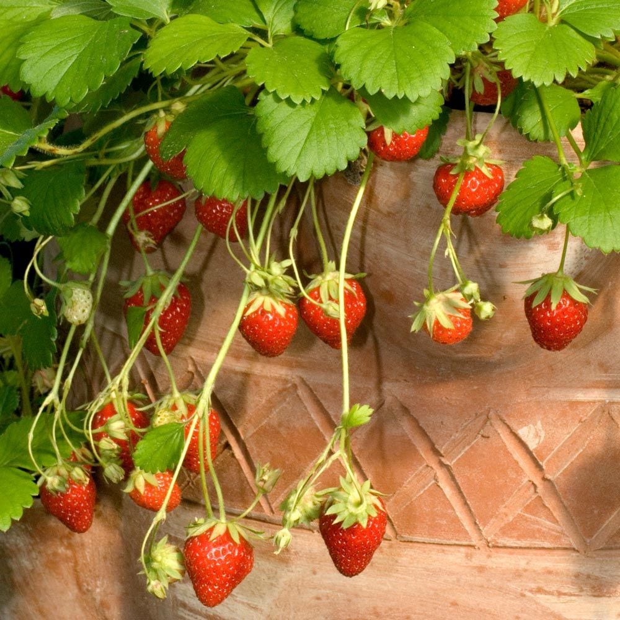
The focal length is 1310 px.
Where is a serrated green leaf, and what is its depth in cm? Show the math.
Pixel: (219, 154)
Edge pixels: (188, 105), (261, 196)
Apparent size = √((261 - 188)² + (196 - 105)²) = 117 px
True size ≈ 4.7 cm
Distance = focal length × true size / apparent size = 1310 × 4.7 / 117 = 52.6 cm
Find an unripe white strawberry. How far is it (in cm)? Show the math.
Pixel: (77, 302)
Edge pixels: (75, 282), (79, 324)
Apparent size = √((79 - 75)² + (324 - 282)²) = 42 px
True size ≈ 1.9 cm
Distance = focal length × true size / apparent size = 1310 × 1.9 / 42 = 59.3 cm
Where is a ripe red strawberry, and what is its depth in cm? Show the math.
Pixel: (353, 536)
Edge pixels: (334, 565), (378, 497)
Apparent size = √((378 - 334)² + (565 - 497)²) = 81 px
True size ≈ 3.3 cm
Distance = focal length × true size / apparent size = 1310 × 3.3 / 81 = 53.4 cm
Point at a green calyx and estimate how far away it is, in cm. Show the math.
Pixel: (555, 289)
Edge pixels: (518, 283), (596, 291)
Apparent size = √((596 - 518)² + (291 - 283)²) = 78 px
True size ≈ 3.1 cm
Distance = focal length × true size / apparent size = 1310 × 3.1 / 78 = 52.1 cm
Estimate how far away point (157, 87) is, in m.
0.598
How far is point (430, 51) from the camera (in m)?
0.490
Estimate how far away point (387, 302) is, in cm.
56.2
